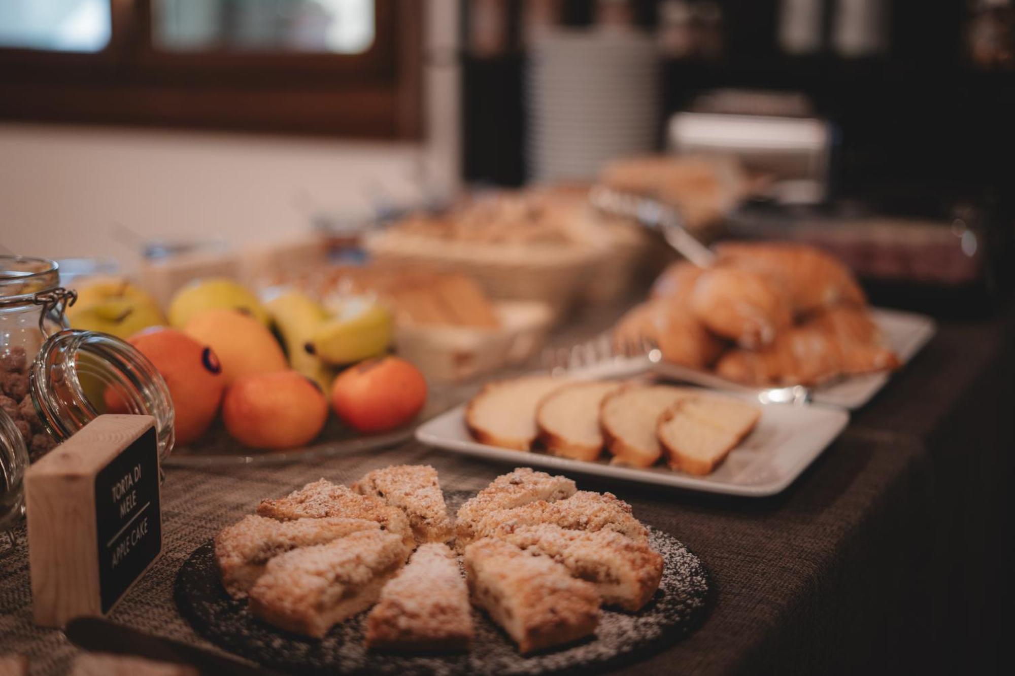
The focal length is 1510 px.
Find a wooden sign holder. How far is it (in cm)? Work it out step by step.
Pixel: (93, 517)
Opposite edges: (61, 624), (124, 415)
Span in pixels = √((124 - 61)² + (624 - 415)²) = 218 px
Actual span ≈ 12.6 cm
Distance = focal length · actual span / span in pixels = 1510 · 12.6 / 218 = 87.3 cm
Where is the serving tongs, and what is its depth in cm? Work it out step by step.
Pixel: (650, 361)
Opposite edges: (543, 351), (809, 396)
Span in pixels = √((809 - 543)² + (396 - 351)²) = 270 px
Actual span ≈ 22.9 cm
Distance = focal length · actual span / span in pixels = 1510 · 22.9 / 270 = 128.1 cm
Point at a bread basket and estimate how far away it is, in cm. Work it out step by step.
Pixel: (498, 265)
Opposite edges: (366, 245), (587, 279)
Span in pixels = √((587 - 366)² + (279 - 245)²) = 224 px
Actual span ≈ 22.6 cm
Distance = focal length · actual span / span in pixels = 1510 · 22.6 / 224 = 152.3 cm
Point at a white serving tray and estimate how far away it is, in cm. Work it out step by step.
Pixel: (733, 477)
Opposite edges: (419, 440), (839, 431)
Span in pixels = √((839 - 419)² + (440 - 431)²) = 420 px
Actual span ≈ 30.6 cm
Distance = focal length · actual span / span in pixels = 1510 · 30.6 / 420 = 110.0 cm
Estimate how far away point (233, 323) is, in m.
1.161
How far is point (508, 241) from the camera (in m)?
1.548
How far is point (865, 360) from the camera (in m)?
1.308
